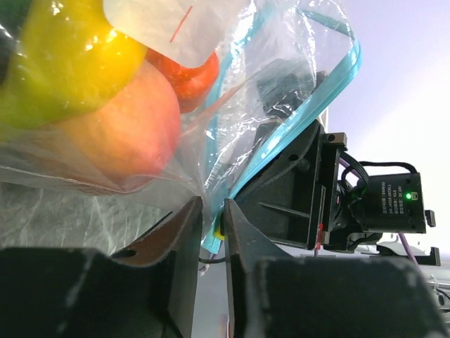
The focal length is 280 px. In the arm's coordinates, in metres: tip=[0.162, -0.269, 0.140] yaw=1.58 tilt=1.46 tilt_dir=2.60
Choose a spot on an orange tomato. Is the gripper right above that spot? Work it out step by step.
Orange tomato: at (193, 84)
Where the gripper would land: (210, 203)
Error right in the picture ≈ -0.012 m
Error up in the picture ≈ 0.063 m
Picture right, in the arm's axes = (cos(yaw), sin(yaw)) = (cos(1.58), sin(1.58)) = (-0.009, 1.000)
Picture up, in the arm's axes = (-sin(yaw), cos(yaw)) = (-1.000, -0.009)
Move = error right × picture right + error up × picture up = -0.012 × (-0.009, 1.000) + 0.063 × (-1.000, -0.009) = (-0.063, -0.013) m
Target = tip + move = (0.162, -0.269) + (-0.063, -0.013) = (0.099, -0.282) m
Length of the move = √((-0.063)² + (-0.013)²) = 0.064 m
Lined up (within 0.02 m)? 0.064 ≥ 0.02, so no
